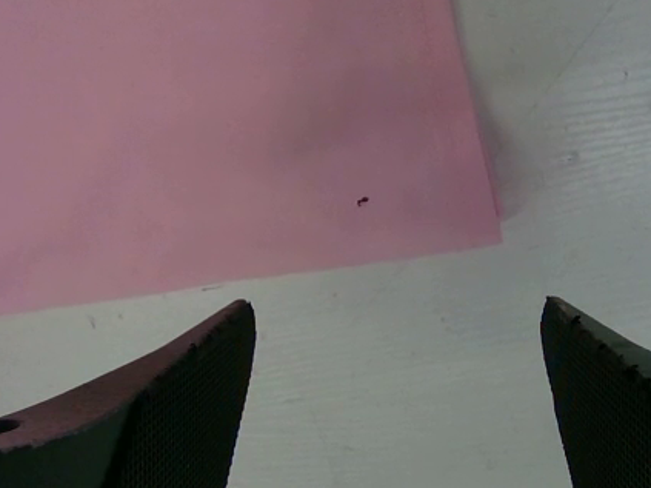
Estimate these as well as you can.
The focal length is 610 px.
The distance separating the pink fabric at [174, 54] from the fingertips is 12.3 cm.
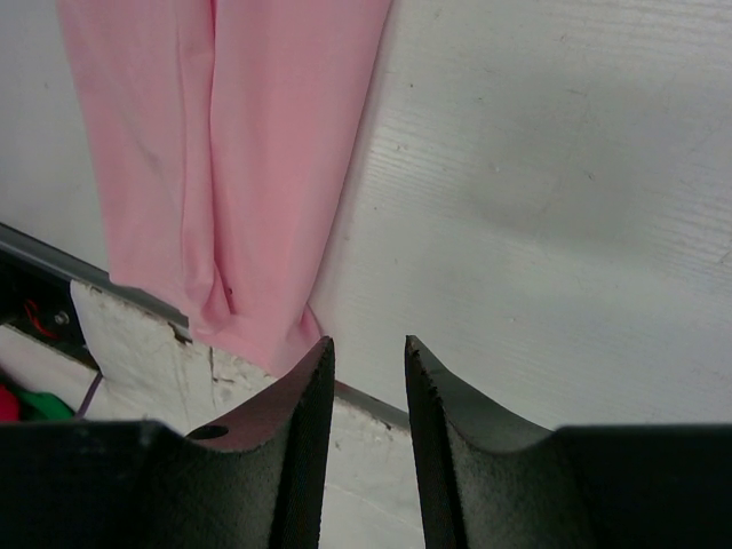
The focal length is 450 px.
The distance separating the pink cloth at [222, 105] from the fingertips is 18.9 cm.
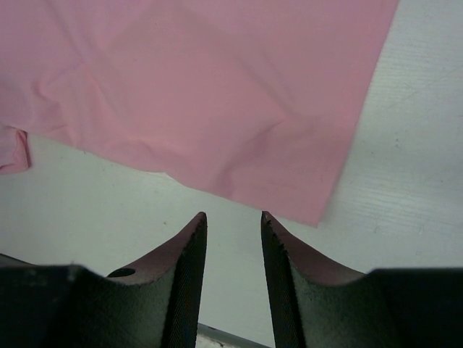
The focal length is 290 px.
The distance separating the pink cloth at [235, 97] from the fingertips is 14.1 cm.
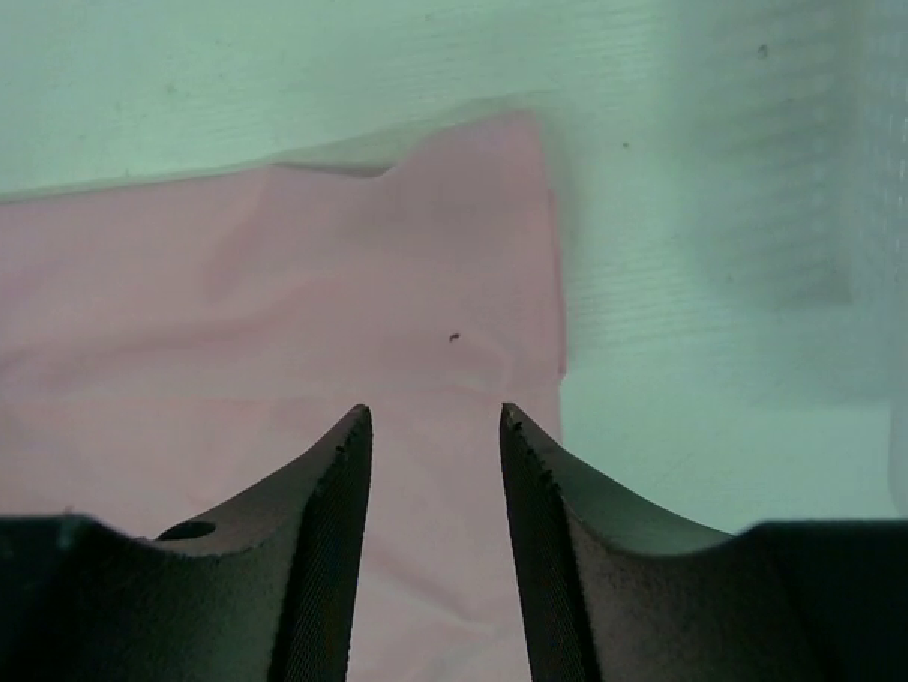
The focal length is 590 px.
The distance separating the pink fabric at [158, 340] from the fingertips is 17.1 cm.
